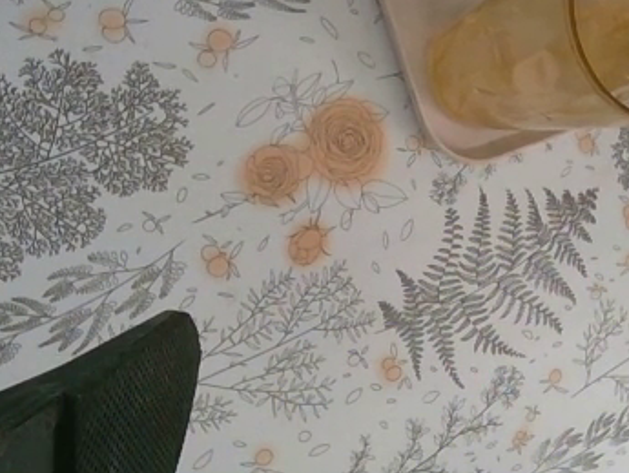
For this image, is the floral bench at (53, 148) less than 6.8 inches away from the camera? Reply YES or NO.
NO

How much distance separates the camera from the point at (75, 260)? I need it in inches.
13.1 inches

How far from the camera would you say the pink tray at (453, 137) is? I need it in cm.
38.2 centimetres

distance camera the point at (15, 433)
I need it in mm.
89 millimetres

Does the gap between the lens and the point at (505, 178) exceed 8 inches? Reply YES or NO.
YES

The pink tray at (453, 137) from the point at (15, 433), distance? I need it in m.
0.322 metres

